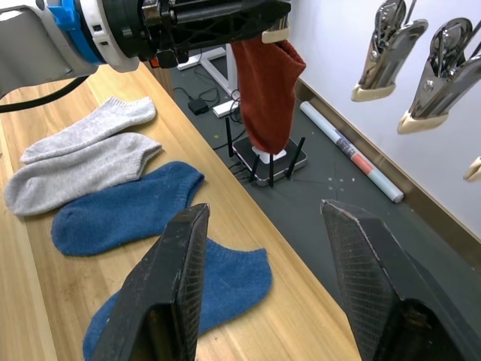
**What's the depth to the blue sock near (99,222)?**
The camera is 0.332 meters from the blue sock near (99,222).

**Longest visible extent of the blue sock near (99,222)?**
Estimated 0.175 meters.

